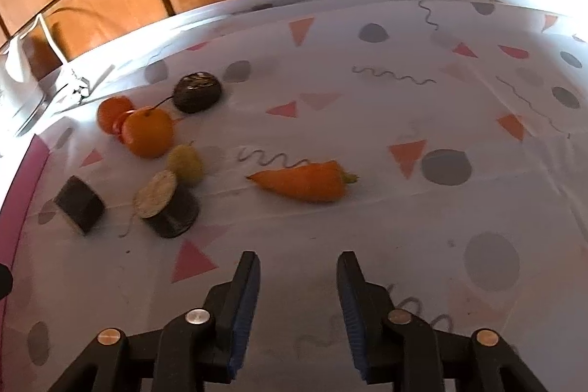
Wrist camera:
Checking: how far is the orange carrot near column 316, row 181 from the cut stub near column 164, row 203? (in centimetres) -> Around 8.0 centimetres
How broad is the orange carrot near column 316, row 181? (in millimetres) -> Around 18 millimetres
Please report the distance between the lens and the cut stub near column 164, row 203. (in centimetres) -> Around 14.6 centimetres
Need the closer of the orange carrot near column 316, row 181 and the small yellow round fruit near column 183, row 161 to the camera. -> The orange carrot
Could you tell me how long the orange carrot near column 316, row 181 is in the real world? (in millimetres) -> Around 51 millimetres
